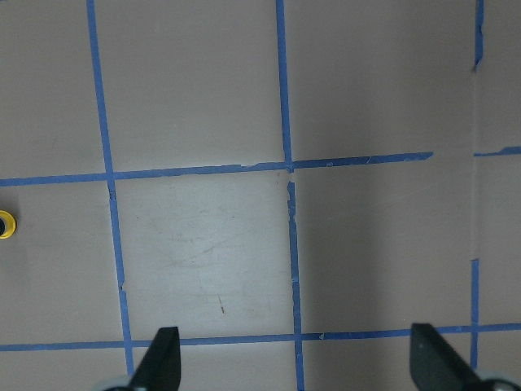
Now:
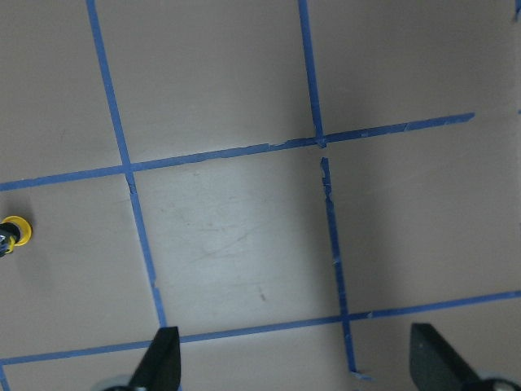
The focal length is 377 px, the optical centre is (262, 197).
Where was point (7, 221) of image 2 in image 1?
out of view
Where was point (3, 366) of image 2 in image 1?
out of view
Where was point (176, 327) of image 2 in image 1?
on the gripper
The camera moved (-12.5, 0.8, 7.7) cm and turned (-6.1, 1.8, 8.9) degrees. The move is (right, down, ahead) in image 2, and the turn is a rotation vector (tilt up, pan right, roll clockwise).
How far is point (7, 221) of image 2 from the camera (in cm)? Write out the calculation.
Same point in image 1: out of view, so can't triangulate
Estimated depth: about 43.0 cm
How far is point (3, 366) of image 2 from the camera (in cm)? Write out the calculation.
Same point in image 1: out of view, so can't triangulate
Estimated depth: about 47.5 cm
